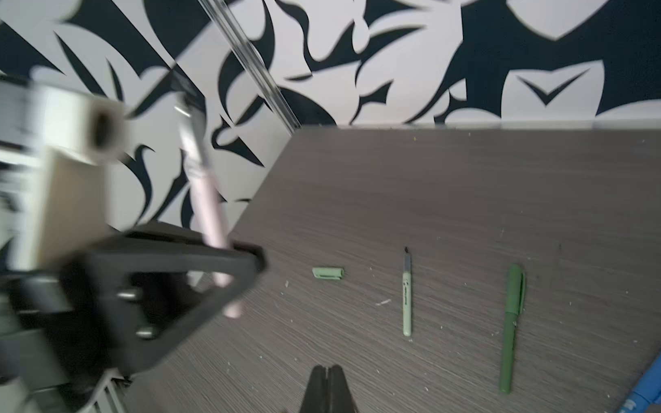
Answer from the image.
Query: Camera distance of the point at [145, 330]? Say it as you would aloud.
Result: Fourteen centimetres.
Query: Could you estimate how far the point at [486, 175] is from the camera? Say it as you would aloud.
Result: Forty-four centimetres.
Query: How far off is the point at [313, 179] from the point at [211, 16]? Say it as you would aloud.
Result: Forty-one centimetres.
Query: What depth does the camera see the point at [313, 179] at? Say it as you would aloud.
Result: Sixty-three centimetres.
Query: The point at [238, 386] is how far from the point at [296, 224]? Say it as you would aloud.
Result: Twenty-nine centimetres.
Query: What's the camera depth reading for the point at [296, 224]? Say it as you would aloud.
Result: Fifty-seven centimetres.
